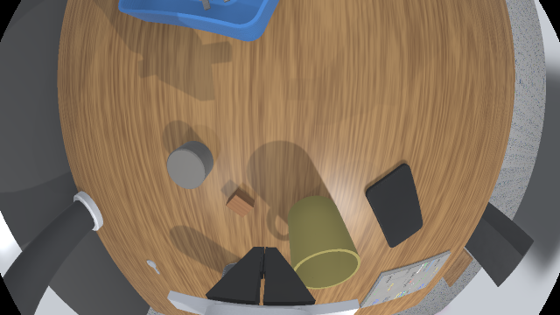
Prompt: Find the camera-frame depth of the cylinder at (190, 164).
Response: 17.9 centimeters

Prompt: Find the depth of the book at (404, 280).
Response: 31.3 centimeters

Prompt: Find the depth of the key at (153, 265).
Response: 28.9 centimeters

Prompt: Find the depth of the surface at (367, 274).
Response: 30.2 centimeters

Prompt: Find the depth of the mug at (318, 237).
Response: 16.2 centimeters

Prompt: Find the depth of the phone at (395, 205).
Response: 23.1 centimeters

